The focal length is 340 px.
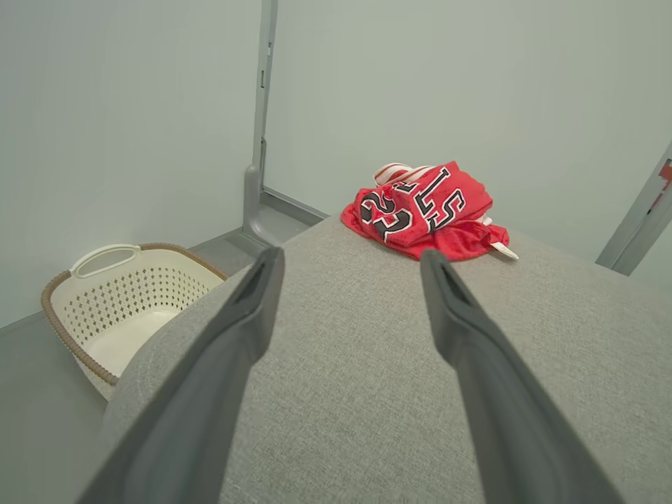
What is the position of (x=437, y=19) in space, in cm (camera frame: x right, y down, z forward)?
(22.0, -50.6, 71.1)

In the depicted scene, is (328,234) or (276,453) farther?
(328,234)

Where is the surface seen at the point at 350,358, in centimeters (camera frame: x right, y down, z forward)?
(1.1, 8.0, 26.1)

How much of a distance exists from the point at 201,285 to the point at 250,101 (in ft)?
1.33

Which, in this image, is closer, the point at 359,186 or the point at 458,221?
the point at 458,221

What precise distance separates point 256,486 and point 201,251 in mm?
658

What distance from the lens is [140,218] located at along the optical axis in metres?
0.64

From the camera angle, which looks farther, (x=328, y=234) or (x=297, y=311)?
(x=328, y=234)

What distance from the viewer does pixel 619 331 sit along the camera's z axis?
32.7 cm

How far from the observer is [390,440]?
218mm

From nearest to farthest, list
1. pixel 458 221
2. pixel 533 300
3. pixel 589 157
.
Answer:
pixel 533 300, pixel 458 221, pixel 589 157

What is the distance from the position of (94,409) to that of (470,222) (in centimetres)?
60.9

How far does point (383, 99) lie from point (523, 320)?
2.255 feet

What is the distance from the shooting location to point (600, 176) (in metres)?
0.67

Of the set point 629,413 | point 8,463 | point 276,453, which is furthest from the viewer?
point 8,463

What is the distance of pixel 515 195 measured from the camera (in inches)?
30.30

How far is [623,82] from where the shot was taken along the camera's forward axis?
1.957 feet

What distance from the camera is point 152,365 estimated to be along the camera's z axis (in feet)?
0.83

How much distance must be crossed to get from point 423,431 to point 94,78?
1.966ft

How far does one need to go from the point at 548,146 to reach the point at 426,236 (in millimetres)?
513

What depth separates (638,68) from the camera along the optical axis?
22.76 inches

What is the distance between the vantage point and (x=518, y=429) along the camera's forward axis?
0.187 feet

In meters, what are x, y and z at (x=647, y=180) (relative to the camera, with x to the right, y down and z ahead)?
(0.610, -0.140, 0.635)
